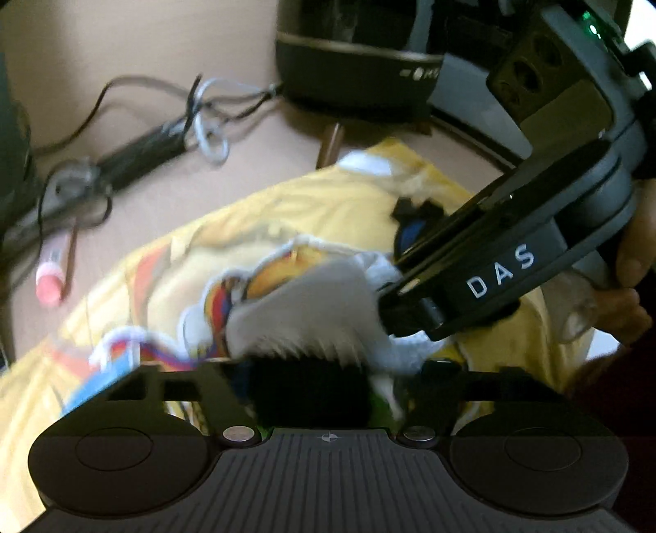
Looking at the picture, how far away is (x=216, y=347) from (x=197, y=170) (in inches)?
8.86

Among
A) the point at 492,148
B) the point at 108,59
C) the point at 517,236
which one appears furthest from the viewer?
the point at 492,148

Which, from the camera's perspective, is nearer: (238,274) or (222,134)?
(238,274)

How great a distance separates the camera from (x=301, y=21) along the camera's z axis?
0.23m

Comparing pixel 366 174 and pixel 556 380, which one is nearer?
pixel 556 380

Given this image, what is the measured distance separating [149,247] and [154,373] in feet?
0.65

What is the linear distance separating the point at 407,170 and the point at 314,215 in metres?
0.14

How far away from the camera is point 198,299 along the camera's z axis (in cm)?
22.1

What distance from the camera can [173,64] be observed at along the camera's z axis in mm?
303

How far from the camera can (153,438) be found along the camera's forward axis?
5.0 centimetres

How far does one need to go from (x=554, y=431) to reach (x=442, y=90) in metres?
0.48

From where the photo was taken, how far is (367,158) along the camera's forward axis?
13.98 inches

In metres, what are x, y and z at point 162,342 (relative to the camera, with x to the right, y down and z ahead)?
(-0.121, 0.053, 0.195)

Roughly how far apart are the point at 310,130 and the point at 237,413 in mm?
405

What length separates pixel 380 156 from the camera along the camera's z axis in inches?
14.28

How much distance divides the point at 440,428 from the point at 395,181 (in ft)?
1.02

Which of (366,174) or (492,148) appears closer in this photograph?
(366,174)

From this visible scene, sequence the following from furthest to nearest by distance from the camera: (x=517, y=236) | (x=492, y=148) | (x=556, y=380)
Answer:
(x=492, y=148) → (x=556, y=380) → (x=517, y=236)

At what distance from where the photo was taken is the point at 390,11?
0.706ft

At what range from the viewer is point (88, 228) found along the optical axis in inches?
10.08

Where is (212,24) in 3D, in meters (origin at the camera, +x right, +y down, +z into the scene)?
(-0.158, -0.331, 0.296)

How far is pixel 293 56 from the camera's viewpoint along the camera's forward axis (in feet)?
0.88

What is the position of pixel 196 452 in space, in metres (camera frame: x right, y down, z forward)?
(-0.027, 0.037, 0.050)
